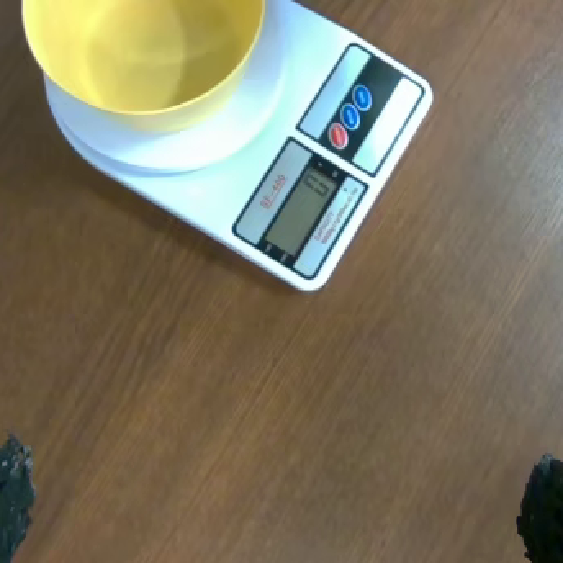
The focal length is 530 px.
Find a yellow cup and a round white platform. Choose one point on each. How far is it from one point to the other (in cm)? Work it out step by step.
Yellow cup: pixel (144, 56), depth ≈ 30.1 cm
Round white platform: pixel (177, 153), depth ≈ 29.8 cm
Offset in the image plane ≈ 5.9 cm
Depth offset = 30.1 - 29.8 = 0.3 cm
Straight-line distance = √(offset in the image plane² + depth offset²) = √(5.9² + 0.3²) = 5.9 cm
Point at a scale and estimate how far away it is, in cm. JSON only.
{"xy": [272, 174], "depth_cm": 31.0}
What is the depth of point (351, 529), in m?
0.30
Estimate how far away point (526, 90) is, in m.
0.34
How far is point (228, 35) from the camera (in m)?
0.30
